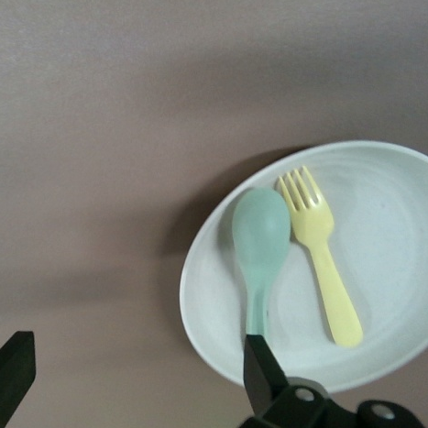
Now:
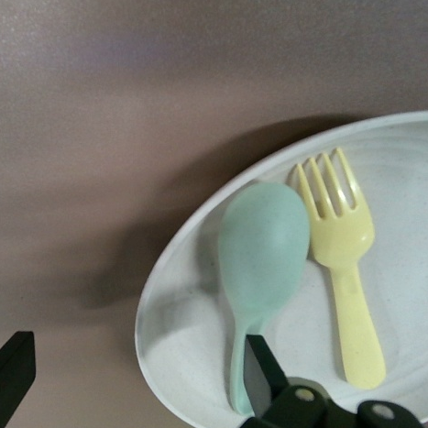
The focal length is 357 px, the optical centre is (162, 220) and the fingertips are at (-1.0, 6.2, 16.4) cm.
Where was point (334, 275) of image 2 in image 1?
[312, 252]
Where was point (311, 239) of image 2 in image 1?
[292, 226]
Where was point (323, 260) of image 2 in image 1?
[302, 241]
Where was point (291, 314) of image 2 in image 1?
[286, 285]
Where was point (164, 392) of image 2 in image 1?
[200, 345]
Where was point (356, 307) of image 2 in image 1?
[332, 278]
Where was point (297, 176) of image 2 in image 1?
[280, 184]
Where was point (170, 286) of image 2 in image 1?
[200, 262]
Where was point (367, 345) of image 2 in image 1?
[345, 309]
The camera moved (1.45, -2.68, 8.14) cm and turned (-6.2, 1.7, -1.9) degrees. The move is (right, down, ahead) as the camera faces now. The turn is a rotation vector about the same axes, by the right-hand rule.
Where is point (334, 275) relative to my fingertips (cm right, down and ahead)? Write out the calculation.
Same point in image 1: (312, 252)
Lens distortion: small
Corrected for the turn = (312, 252) rotated by (6.2, -1.7, 1.9) degrees = (299, 218)
Shift in y = 218 - 275 = -57 px
Pixels from centre = 218 - 220 = -2 px
Depth = (focal length * move down - pixels from centre * move ahead) / shift = (357 * (-2.68) - (-2) * 8.14) / (-57) = (-956.76 - (-16.28)) / (-57) = -940.48 / (-57) = 16.5 cm
Right of the camera: about 8.1 cm
Down from the camera: about 2.6 cm
Offset = (right, down, depth) - fingertips = (8.1, 2.6, 16.5) - (-1.0, 6.2, 16.4) = (9.1, -3.6, 0.1) cm
Between the fingers? no
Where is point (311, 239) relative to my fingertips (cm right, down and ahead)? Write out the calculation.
Same point in image 1: (292, 226)
Lens distortion: small
Corrected for the turn = (292, 226) rotated by (6.2, -1.7, 1.9) degrees = (281, 192)
Shift in y = 192 - 239 = -47 px
Pixels from centre = 192 - 220 = -28 px
Depth = (focal length * move down - pixels from centre * move ahead) / shift = (357 * (-2.68) - (-28) * 8.14) / (-47) = (-956.76 - (-227.92)) / (-47) = -728.84 / (-47) = 15.5 cm
Right of the camera = (x - centre x) * depth / focal length = (311 - 162) * 15.5 / 357 = 6.5 cm
Down from the camera = (y - centre y) * depth / focal length = (239 - 220) * 15.5 / 357 = 0.8 cm
Offset = (right, down, depth) - fingertips = (6.5, 0.8, 15.5) - (-1.0, 6.2, 16.4) = (7.5, -5.4, -0.9) cm
Between the fingers? no
